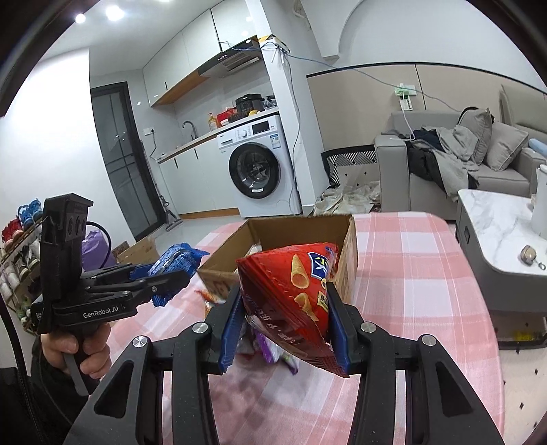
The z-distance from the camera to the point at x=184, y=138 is 330 cm.
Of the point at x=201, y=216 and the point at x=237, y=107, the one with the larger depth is the point at x=201, y=216.
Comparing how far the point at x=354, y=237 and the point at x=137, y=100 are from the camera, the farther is the point at x=137, y=100.
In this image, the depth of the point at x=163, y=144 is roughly 298 cm.
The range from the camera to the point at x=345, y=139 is 250 cm.
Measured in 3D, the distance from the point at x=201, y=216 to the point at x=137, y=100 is 242 cm.
